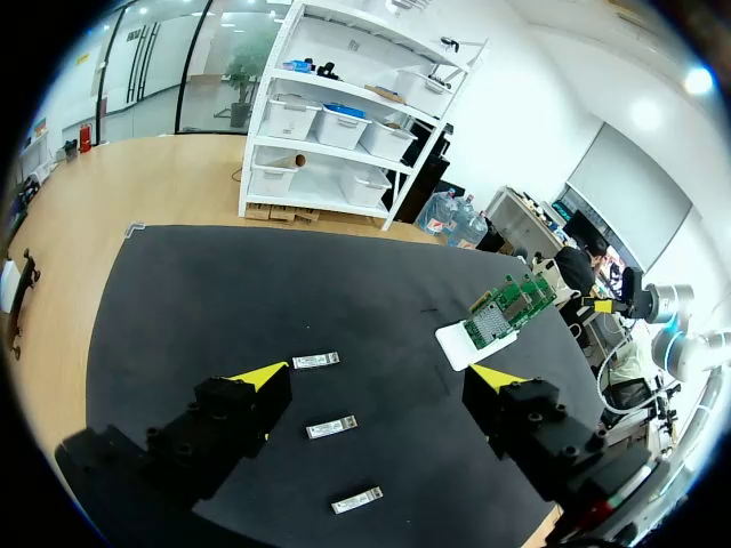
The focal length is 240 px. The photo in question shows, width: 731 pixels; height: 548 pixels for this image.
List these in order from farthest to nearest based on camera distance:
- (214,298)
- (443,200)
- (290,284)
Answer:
(443,200)
(290,284)
(214,298)

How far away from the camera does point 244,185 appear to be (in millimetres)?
1265

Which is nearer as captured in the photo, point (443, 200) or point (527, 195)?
point (443, 200)

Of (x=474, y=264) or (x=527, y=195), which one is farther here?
(x=527, y=195)

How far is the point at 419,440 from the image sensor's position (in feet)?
0.829

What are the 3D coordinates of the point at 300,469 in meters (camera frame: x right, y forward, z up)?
(-0.078, 0.181, -0.197)

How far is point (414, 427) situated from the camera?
0.263m

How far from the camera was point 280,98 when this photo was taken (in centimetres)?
99.0

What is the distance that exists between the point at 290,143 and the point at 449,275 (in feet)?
3.856

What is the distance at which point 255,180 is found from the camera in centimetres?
127.7

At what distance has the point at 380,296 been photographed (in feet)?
1.302

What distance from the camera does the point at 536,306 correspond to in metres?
0.333

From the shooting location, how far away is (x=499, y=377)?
3.12 inches

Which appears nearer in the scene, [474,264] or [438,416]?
[438,416]

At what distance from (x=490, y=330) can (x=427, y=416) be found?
158 mm

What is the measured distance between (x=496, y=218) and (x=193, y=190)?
346.9 centimetres

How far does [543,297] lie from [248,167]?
1.518 meters

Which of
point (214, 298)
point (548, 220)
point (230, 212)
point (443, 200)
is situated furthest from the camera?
point (548, 220)

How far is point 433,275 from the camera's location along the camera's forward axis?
19.60 inches

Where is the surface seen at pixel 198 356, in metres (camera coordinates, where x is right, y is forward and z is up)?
(-0.204, 0.208, -0.089)

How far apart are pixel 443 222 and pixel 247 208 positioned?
1693 mm

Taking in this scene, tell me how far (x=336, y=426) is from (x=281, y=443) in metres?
0.064

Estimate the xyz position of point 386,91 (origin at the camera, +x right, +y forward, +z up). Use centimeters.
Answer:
(5.8, 109.3, 109.6)
